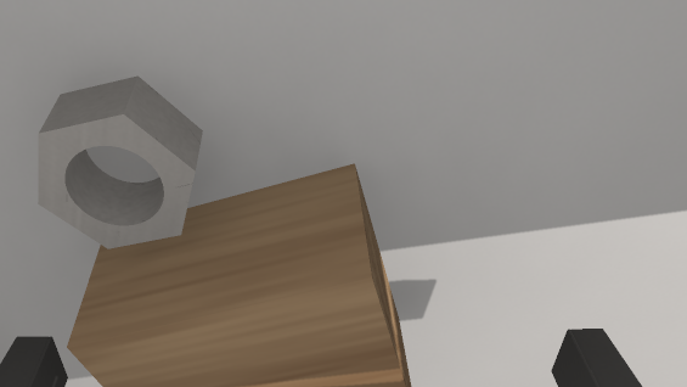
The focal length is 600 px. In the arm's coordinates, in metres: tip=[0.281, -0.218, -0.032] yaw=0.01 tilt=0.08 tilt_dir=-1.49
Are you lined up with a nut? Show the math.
Nut: at (102, 194)
Going straight down, the gripper lands at: (307, 285)
Gap right in the picture ≈ -0.040 m
Gap up in the picture ≈ 0.032 m
Picture right, in the arm's axes = (cos(yaw), sin(yaw)) = (cos(0.01), sin(0.01)) = (1.000, 0.010)
Picture up, in the arm's axes = (-sin(yaw), cos(yaw)) = (-0.010, 1.000)
Move = gap right × picture right + gap up × picture up = -0.040 × (1.000, 0.010) + 0.032 × (-0.010, 1.000) = (-0.040, 0.032) m
Target = tip + move = (0.281, -0.218) + (-0.040, 0.032) = (0.241, -0.186) m
Distance to move = √((-0.040)² + 0.032²) = 0.051 m
Lined up (within 0.02 m)? 0.051 ≥ 0.02, so no
